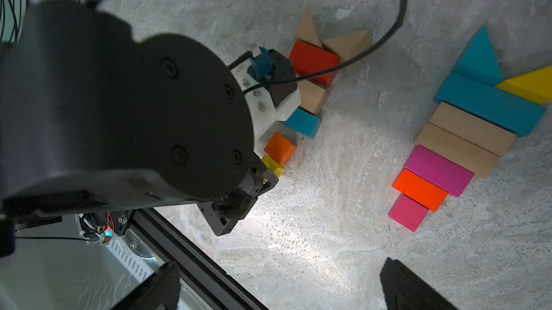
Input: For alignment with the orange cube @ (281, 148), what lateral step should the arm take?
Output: right: 0.3 centimetres
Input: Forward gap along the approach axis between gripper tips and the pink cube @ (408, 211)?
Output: 13.5 centimetres
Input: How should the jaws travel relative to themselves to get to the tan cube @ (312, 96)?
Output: right: 4.3 centimetres, up: 4.8 centimetres, forward: 21.5 centimetres
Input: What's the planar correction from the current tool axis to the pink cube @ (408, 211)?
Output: right: 15.0 centimetres, down: 6.0 centimetres
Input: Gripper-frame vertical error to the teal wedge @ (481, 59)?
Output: up: 8.9 centimetres
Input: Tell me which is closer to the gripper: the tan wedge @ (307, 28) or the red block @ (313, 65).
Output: the red block
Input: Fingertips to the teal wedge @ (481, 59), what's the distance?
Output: 28.6 centimetres
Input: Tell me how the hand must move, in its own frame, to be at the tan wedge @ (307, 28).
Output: right: 3.7 centimetres, up: 12.2 centimetres, forward: 26.4 centimetres
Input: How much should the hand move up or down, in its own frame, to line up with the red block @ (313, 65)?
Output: up: 8.1 centimetres
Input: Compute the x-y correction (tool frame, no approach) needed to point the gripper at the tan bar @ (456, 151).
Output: right: 19.4 centimetres, up: 0.4 centimetres
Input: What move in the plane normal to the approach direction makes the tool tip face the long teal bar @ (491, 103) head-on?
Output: right: 22.2 centimetres, up: 5.0 centimetres
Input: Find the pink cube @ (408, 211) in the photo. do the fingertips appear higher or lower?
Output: lower
